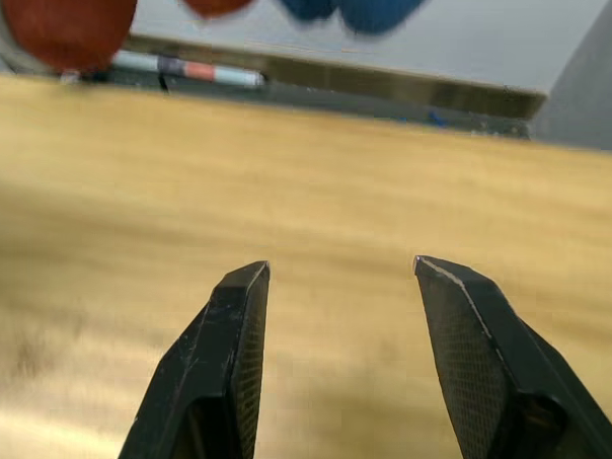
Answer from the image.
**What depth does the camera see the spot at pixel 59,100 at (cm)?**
32.4

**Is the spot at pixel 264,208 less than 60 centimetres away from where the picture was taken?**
Yep.

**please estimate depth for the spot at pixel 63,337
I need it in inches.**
8.7

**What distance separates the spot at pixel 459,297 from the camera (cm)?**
7.5

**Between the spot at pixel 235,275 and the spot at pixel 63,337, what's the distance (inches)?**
7.4

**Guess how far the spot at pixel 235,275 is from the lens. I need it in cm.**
8.4

